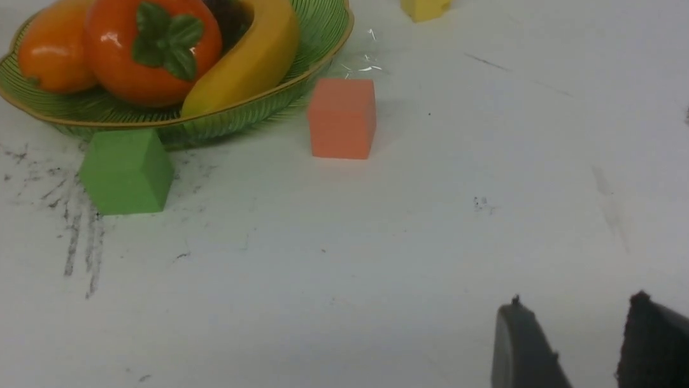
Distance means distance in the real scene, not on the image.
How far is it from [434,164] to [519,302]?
0.108 metres

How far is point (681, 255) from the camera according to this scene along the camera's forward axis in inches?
10.91

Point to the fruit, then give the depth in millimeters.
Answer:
(149, 38), 362 millimeters

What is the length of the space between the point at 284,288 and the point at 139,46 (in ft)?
0.604

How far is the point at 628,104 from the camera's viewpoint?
0.370 meters

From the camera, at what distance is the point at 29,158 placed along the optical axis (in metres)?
0.387

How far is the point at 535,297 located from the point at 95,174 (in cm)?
23.4

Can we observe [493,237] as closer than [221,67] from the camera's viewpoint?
Yes

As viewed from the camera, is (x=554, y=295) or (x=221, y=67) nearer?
(x=554, y=295)

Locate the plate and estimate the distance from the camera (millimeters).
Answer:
[316,5], 472 millimeters

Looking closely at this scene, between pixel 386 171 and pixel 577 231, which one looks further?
pixel 386 171

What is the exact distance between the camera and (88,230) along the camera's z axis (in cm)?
33.0

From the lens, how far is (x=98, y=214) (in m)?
0.339

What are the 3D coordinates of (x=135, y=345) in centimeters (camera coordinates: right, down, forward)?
(-9.7, 7.0, 26.9)

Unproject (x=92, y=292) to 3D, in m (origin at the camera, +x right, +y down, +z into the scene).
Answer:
(-0.128, 0.050, 0.296)

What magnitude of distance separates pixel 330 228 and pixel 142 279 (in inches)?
3.96

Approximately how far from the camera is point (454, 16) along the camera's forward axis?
1.579ft

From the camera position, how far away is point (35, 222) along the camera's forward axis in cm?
34.0

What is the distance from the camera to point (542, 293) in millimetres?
269
